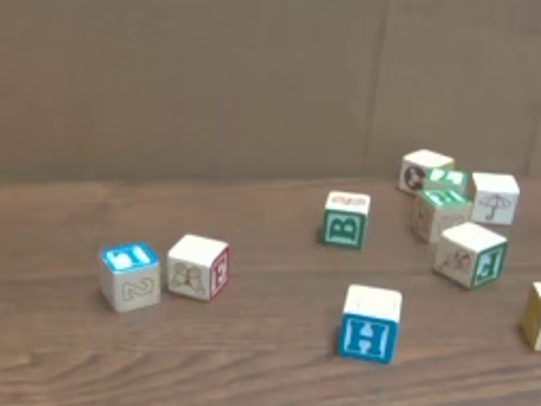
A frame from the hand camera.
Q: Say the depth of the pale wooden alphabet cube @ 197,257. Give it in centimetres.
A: 44.0 cm or so.
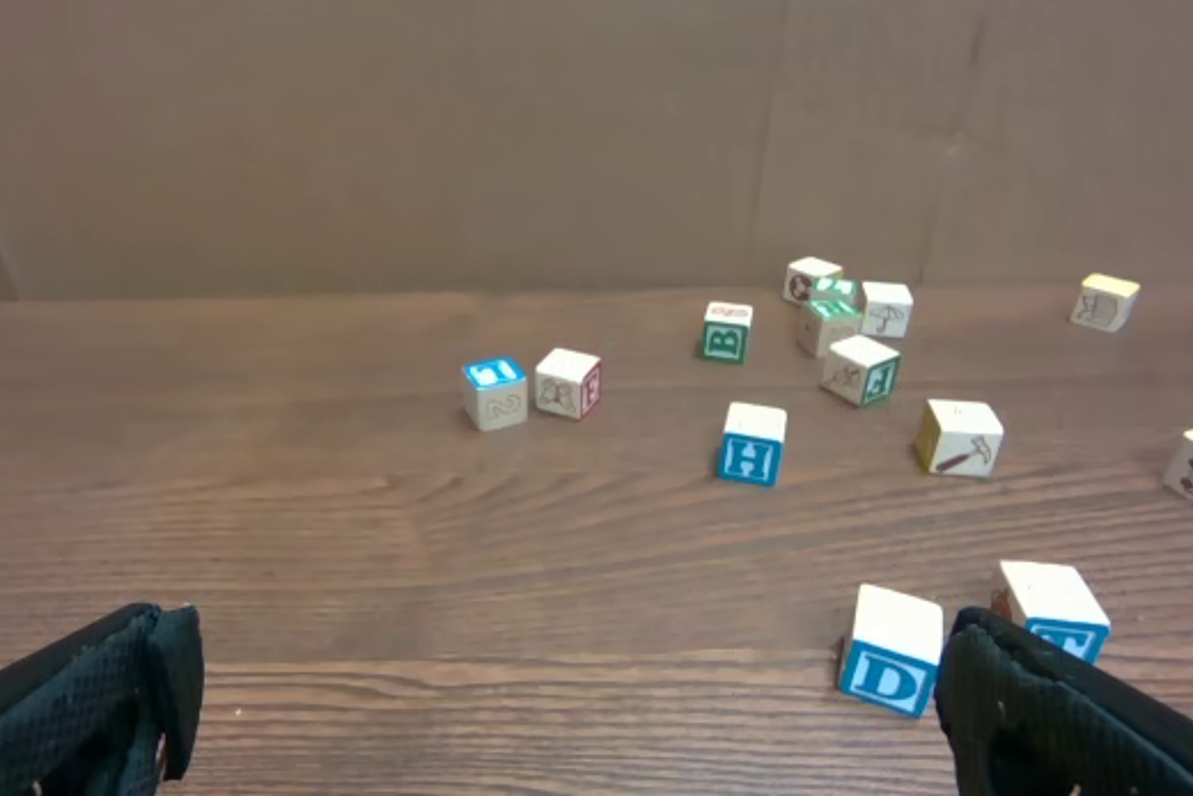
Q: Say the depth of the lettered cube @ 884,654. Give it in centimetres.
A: 26.3 cm or so.
